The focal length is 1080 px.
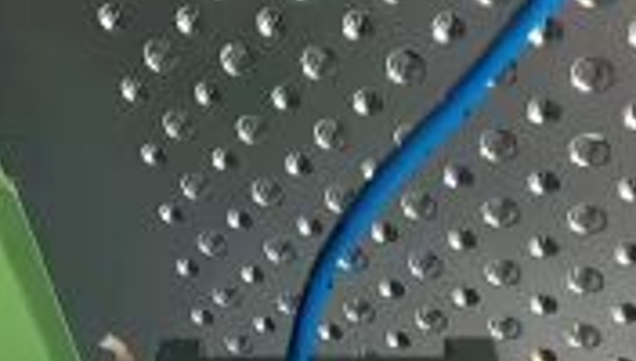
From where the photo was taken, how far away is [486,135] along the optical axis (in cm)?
25.6

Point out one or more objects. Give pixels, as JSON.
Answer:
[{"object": "blue cable", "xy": [475, 99]}]

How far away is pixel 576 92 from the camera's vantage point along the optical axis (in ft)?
0.791

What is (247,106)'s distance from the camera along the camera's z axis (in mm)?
270

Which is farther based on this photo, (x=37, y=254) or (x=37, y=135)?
(x=37, y=254)

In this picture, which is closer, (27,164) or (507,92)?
(507,92)

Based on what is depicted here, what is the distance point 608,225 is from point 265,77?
9.0 centimetres

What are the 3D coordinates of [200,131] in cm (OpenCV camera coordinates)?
(-3.0, -1.2, 27.9)

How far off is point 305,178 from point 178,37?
0.157 ft

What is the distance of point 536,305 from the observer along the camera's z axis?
0.950 feet

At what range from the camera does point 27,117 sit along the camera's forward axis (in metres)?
0.295

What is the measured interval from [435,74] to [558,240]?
0.182 feet

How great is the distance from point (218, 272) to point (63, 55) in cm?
7.6

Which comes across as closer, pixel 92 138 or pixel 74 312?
pixel 92 138

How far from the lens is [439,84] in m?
0.250

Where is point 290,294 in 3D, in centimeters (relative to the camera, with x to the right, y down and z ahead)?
(-0.8, 3.3, 31.0)

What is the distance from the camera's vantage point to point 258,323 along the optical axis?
12.75 inches

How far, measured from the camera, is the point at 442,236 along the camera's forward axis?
27.9 centimetres
